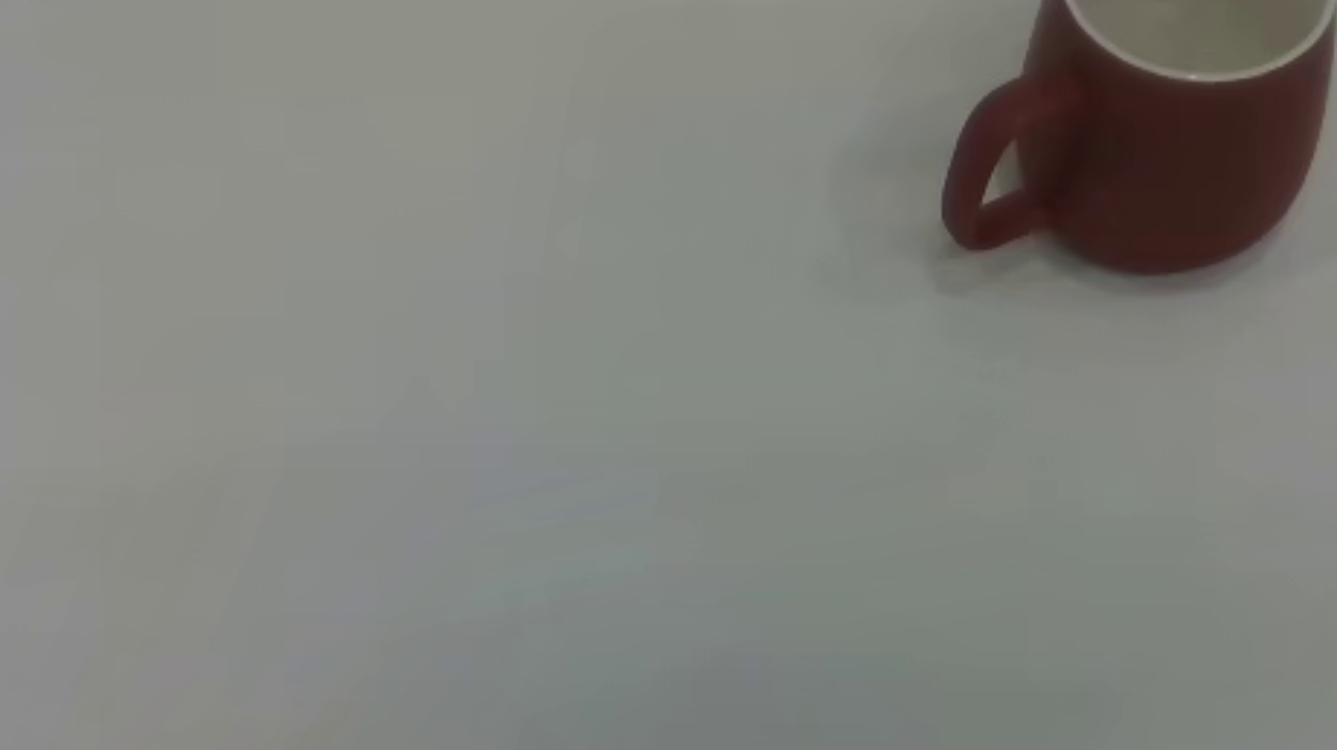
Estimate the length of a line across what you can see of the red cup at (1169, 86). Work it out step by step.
True size ≈ 8.7 cm
Endpoints: (1023, 65), (1322, 108)
Apparent size = √((1322 - 1023)² + (108 - 65)²) = 302 px
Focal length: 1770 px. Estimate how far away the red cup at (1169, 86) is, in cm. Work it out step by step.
Depth = focal length × true size / apparent size = 1770 × 8.7 / 302 = 51.0 cm
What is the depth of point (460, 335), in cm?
55.0
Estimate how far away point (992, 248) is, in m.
0.56
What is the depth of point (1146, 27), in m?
0.56
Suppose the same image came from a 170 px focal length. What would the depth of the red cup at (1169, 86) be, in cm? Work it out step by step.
Depth = focal length × true size / apparent size = 170 × 8.7 / 302 = 4.9 cm
